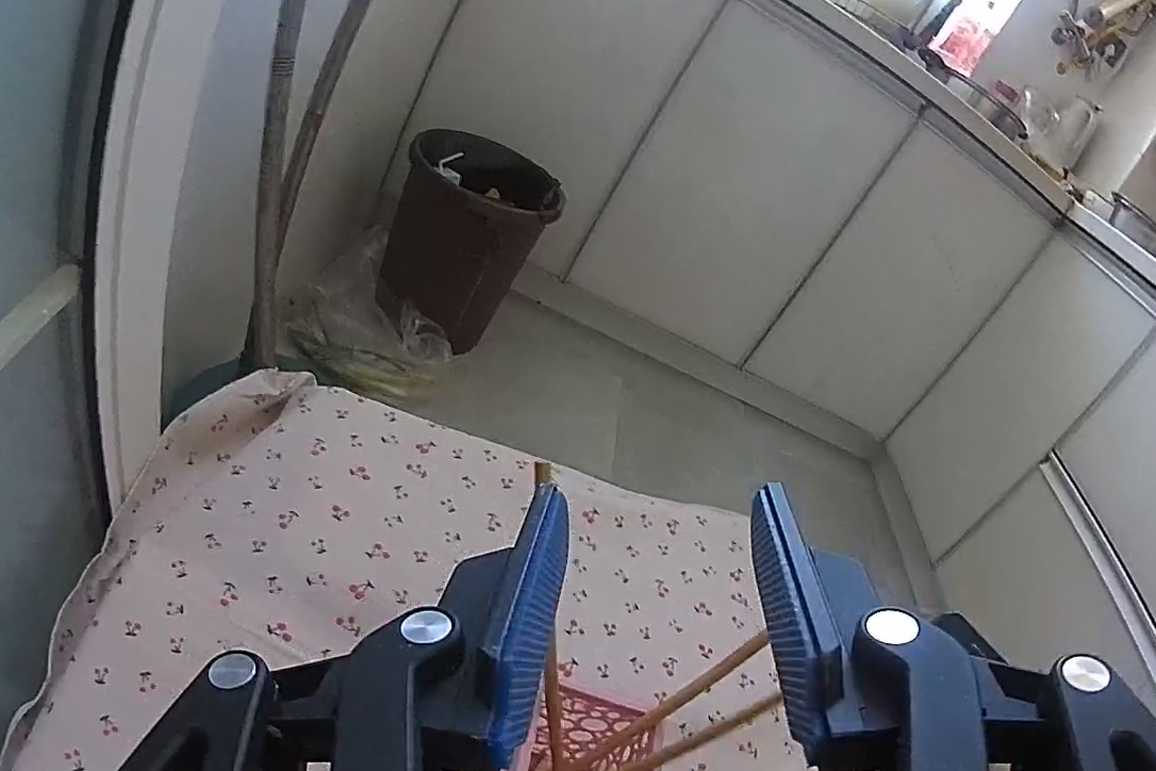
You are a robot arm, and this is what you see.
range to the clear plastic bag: 89.4 cm
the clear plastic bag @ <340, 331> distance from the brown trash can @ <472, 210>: 27.3 cm
